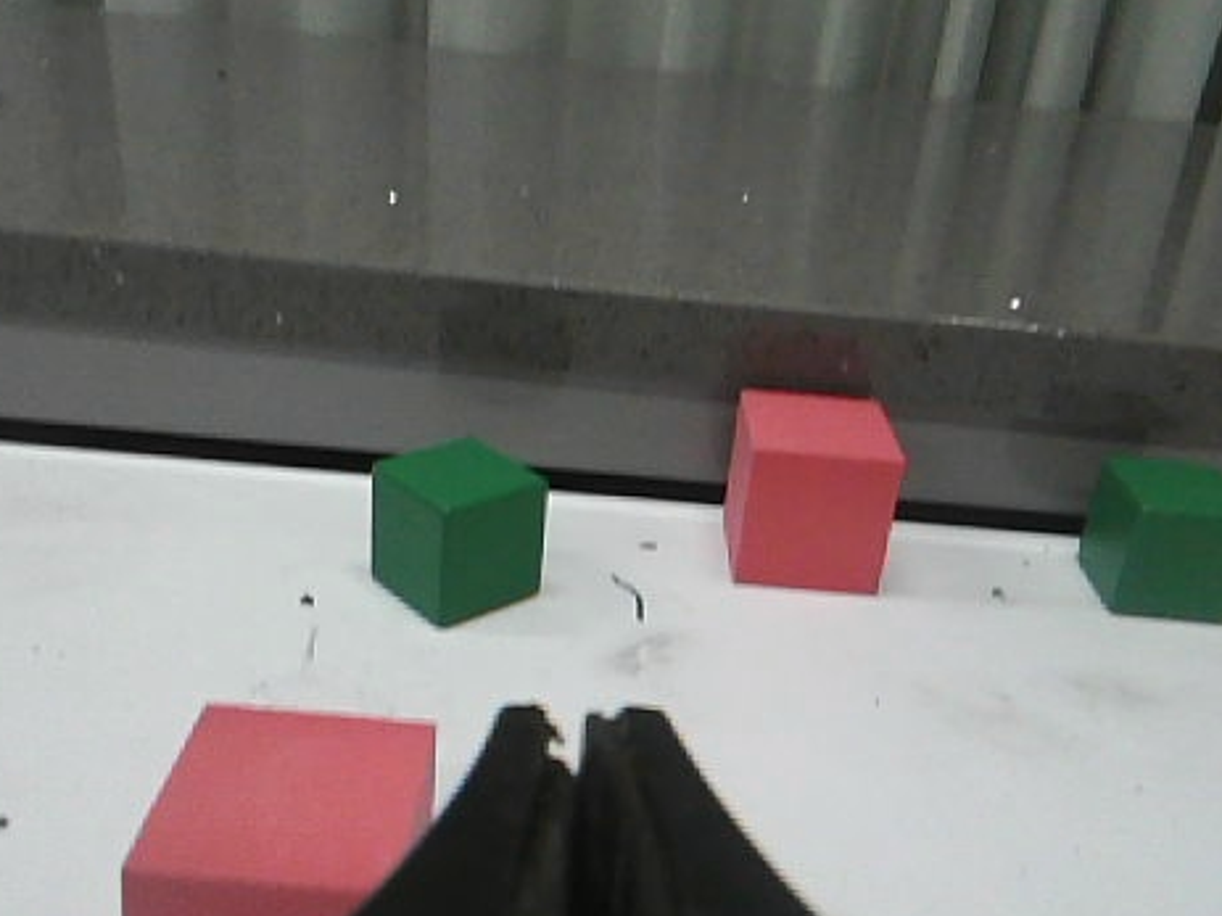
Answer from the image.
width across the pink cube at (819, 460) - 66 mm.
camera depth of the pink cube at (819, 460) - 496 mm.
